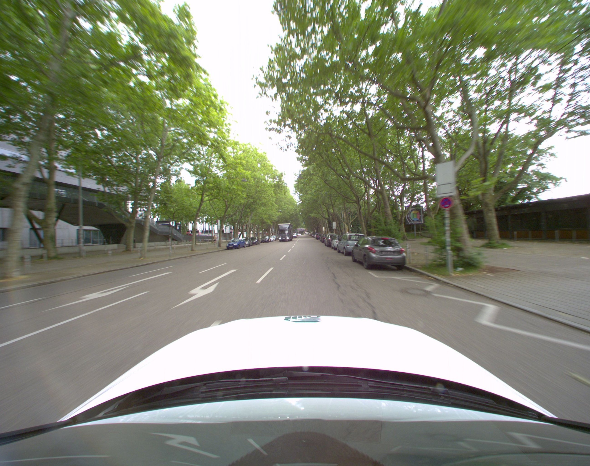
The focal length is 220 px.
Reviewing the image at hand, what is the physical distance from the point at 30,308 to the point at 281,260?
30.7ft

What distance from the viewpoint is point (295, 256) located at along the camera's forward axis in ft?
48.4

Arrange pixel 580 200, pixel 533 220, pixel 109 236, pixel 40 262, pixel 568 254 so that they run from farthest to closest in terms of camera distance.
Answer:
pixel 109 236 → pixel 533 220 → pixel 580 200 → pixel 40 262 → pixel 568 254

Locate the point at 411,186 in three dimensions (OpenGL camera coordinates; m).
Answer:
(14.14, 5.50, -26.41)

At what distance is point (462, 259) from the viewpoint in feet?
26.6

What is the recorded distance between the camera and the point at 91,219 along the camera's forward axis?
99.7 feet

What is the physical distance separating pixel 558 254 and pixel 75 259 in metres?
30.8

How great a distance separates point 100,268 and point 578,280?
19.9m

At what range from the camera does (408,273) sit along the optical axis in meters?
8.76

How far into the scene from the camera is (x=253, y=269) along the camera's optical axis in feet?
31.6

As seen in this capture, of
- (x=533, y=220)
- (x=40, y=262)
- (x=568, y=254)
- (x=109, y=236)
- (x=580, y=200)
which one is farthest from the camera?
(x=109, y=236)

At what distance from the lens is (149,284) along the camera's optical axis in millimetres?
7364

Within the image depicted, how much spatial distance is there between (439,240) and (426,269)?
1.28 meters

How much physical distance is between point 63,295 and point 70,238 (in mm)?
41419

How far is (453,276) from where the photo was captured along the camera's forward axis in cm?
743

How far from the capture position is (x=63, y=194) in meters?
23.9

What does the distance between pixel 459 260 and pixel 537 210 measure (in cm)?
1812

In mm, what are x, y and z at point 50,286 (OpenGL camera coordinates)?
(-8948, -1950, -8324)

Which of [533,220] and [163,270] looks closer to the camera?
[163,270]

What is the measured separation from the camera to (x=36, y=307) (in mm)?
5299

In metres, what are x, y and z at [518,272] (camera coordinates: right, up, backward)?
(7.42, -1.28, -7.19)

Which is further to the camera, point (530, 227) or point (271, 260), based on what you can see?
point (530, 227)
